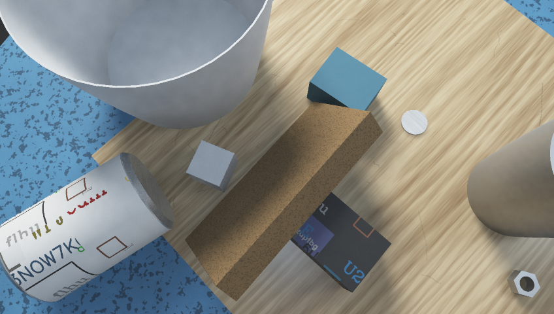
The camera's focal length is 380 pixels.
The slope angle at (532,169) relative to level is 89 deg.
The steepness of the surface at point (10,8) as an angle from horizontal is 86 deg.
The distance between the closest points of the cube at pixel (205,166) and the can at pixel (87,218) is 0.03 meters.
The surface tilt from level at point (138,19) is 0 deg.
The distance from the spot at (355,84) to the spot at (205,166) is 0.15 meters.
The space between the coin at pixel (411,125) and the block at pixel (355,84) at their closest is 0.03 meters.
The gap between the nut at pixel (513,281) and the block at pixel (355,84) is 0.19 meters.
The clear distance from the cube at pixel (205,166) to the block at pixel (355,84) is 0.09 meters.
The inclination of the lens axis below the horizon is 75 deg.
